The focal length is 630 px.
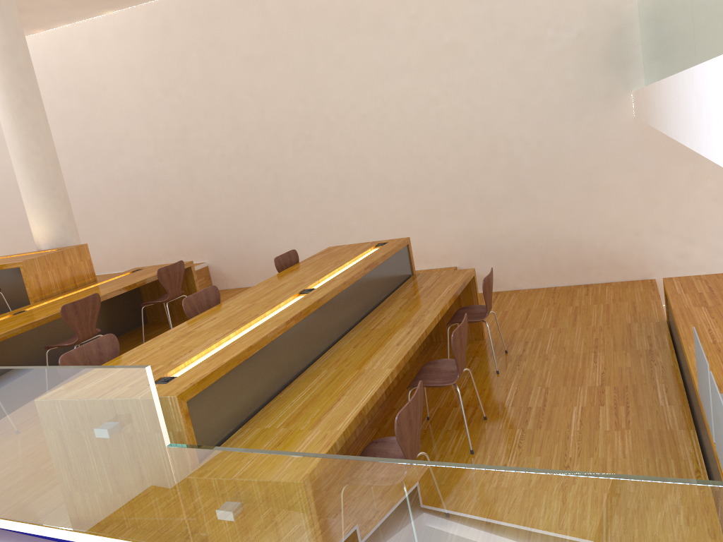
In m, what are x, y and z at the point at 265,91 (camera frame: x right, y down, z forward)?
(-1.08, -2.01, 7.00)

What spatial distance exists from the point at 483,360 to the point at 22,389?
3.15m

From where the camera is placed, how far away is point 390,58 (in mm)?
6410

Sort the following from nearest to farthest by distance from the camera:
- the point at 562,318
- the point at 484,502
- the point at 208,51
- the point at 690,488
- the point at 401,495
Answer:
the point at 690,488
the point at 484,502
the point at 401,495
the point at 562,318
the point at 208,51

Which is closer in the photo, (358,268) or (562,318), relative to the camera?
(358,268)

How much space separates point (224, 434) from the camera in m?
2.73

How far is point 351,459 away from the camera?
201cm

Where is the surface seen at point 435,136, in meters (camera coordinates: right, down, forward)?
(0.77, -1.38, 6.44)

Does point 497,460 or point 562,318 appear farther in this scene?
point 562,318

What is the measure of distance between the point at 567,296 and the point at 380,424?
9.18 feet

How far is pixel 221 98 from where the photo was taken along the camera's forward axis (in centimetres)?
722

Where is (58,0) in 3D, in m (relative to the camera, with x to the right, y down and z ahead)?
(-3.24, -2.90, 6.71)

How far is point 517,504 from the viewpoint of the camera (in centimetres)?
179

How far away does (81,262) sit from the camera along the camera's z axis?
6059mm

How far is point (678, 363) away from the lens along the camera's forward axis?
13.8ft

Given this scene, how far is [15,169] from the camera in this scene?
6284 millimetres

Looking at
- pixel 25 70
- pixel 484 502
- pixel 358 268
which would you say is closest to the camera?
pixel 484 502

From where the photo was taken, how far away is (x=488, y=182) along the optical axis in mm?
6368

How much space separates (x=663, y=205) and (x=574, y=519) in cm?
486

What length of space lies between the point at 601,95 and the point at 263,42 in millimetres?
3577

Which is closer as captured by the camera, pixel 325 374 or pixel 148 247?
pixel 325 374

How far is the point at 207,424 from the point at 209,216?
5.36 meters

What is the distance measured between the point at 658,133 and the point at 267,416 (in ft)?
15.2
